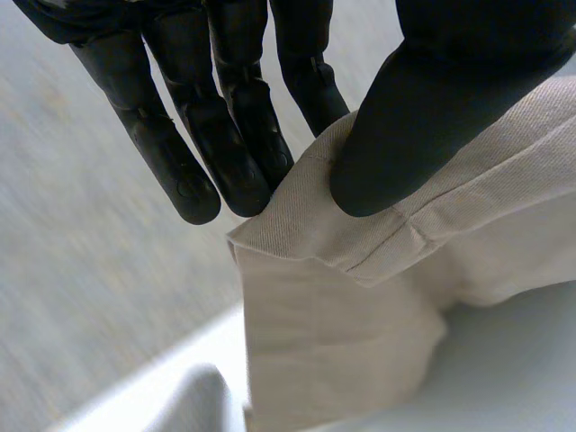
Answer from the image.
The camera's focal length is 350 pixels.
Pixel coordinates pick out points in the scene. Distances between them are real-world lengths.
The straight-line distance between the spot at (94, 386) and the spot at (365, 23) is 761 mm.
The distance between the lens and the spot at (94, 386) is 529 mm.
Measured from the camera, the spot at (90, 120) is 502 mm away.
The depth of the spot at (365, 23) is 646 mm.
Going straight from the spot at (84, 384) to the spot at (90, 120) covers 392 mm.
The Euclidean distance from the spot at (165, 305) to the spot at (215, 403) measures 250 mm.
